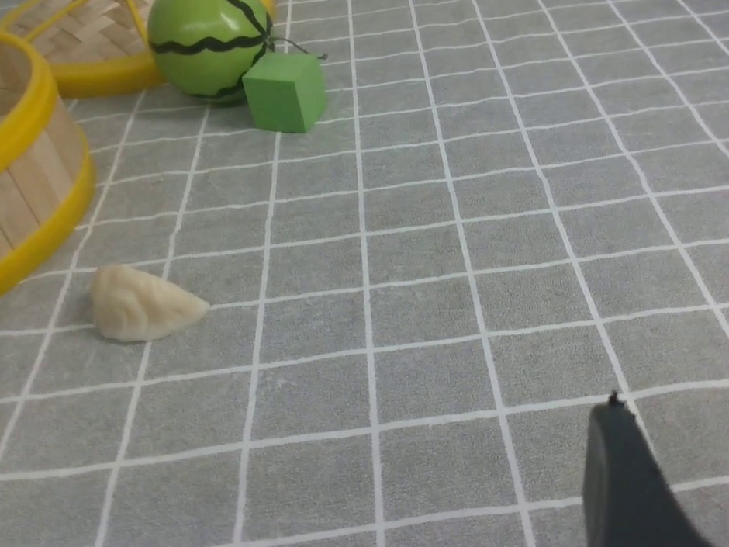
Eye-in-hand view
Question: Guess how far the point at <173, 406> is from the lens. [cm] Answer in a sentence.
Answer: The point at <173, 406> has a depth from the camera of 28.7 centimetres.

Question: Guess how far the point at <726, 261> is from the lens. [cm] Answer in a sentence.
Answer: The point at <726, 261> has a depth from the camera of 29.7 centimetres.

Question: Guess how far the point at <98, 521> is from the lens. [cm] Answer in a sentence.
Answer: The point at <98, 521> has a depth from the camera of 25.4 centimetres.

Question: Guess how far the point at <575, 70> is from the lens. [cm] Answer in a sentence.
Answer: The point at <575, 70> has a depth from the camera of 43.3 centimetres.

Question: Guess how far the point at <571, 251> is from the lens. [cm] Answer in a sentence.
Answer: The point at <571, 251> has a depth from the camera of 31.6 centimetres.

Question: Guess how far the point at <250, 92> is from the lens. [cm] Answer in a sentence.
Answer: The point at <250, 92> has a depth from the camera of 41.5 centimetres.

